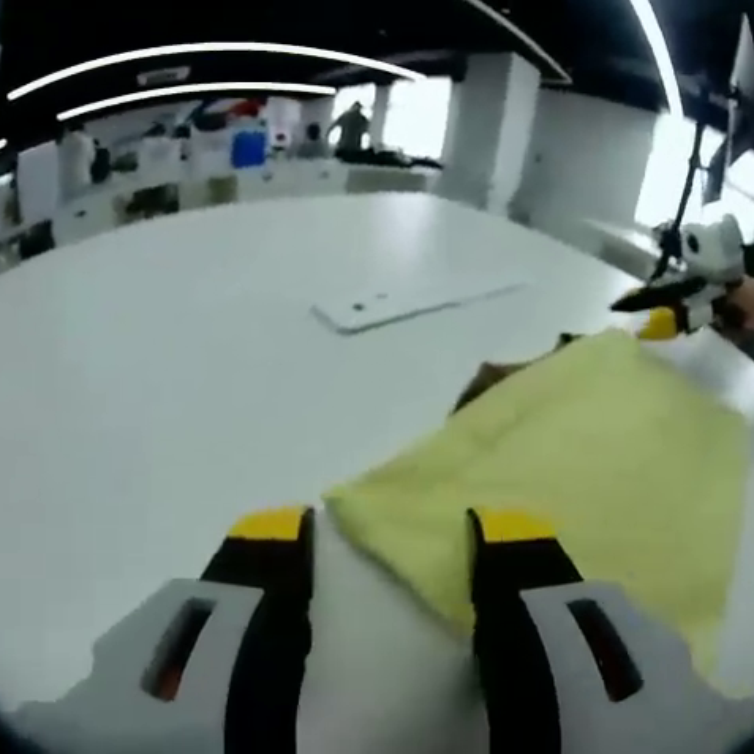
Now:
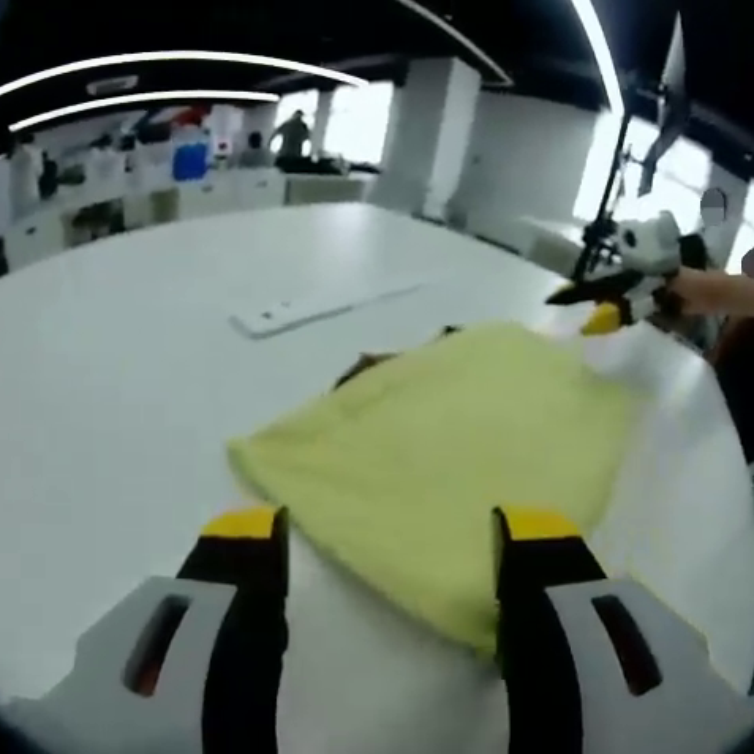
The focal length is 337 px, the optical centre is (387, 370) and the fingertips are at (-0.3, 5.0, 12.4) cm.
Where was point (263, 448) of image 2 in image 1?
[370, 496]
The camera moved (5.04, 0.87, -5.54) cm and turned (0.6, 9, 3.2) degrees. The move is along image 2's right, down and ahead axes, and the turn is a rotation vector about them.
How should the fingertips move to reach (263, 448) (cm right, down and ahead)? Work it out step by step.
Match in image 1: (370, 496)
Lens distortion: too large to triangulate
Depth ≈ 19.4 cm
Right of the camera ≈ -7.7 cm
Down from the camera ≈ 4.8 cm
From the fingertips = (right, down, depth) - fingertips = (-7.7, 4.8, 19.4) - (-0.3, 5.0, 12.4) = (-7.4, -0.2, 7.0) cm
Between the fingers? no
